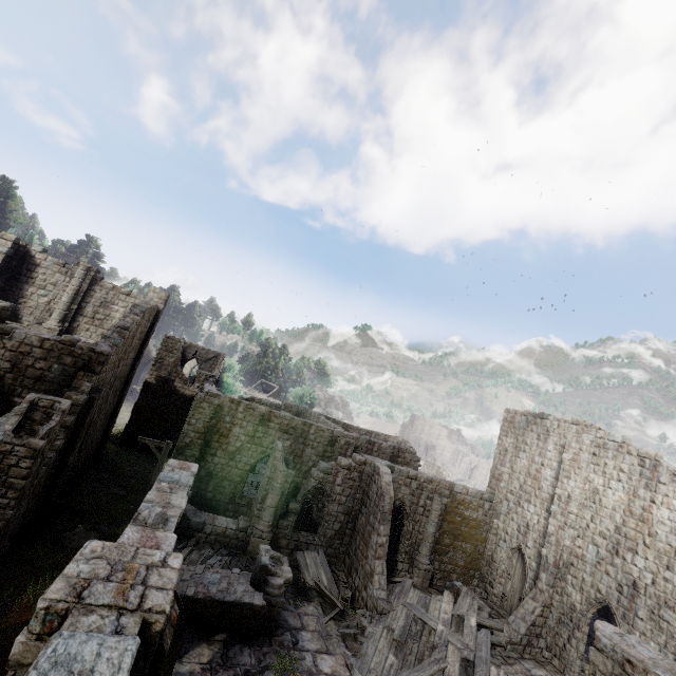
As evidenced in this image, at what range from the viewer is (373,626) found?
1391 centimetres

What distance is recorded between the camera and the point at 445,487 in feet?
70.4

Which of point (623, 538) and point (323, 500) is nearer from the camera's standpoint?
point (623, 538)

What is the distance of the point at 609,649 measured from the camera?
23.0 feet

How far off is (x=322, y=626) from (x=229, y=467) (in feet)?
33.6

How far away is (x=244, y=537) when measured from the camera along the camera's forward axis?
17.7m

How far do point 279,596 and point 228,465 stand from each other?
32.1 ft

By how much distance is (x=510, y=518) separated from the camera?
70.7 ft

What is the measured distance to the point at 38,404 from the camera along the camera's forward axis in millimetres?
12133

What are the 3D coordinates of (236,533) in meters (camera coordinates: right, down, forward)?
(-5.30, 10.19, 17.58)

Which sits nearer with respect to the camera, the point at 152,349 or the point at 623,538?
the point at 623,538

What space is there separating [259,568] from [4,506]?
8.76 m

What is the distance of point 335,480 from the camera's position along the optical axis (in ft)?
63.5

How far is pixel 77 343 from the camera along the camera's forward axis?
16.5 meters

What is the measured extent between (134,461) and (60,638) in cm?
2825

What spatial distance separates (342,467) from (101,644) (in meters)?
17.1

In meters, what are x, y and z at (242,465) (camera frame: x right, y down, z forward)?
(-6.04, 8.04, 21.34)

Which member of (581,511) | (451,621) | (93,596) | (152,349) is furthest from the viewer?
(152,349)

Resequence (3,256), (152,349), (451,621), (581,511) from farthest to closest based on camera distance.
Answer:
(152,349)
(3,256)
(581,511)
(451,621)

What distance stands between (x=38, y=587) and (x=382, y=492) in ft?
45.2

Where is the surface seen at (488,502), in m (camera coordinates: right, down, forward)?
(9.96, 10.87, 22.38)

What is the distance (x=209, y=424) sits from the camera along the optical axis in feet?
67.7
